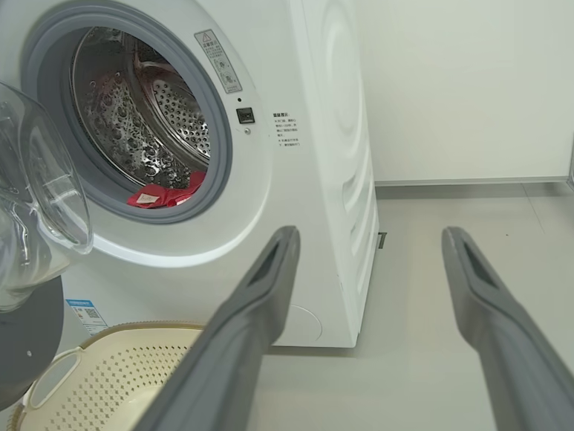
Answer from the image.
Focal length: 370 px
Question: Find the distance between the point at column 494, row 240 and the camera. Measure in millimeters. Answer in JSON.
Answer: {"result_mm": 831}

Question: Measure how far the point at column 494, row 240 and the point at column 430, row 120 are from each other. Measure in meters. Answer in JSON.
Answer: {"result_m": 0.359}

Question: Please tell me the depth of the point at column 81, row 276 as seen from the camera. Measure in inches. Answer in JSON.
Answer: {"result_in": 28.7}

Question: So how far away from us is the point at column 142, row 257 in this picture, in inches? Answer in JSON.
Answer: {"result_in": 26.3}

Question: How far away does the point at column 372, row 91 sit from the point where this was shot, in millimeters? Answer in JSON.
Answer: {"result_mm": 947}

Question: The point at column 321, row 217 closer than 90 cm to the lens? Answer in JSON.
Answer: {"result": true}

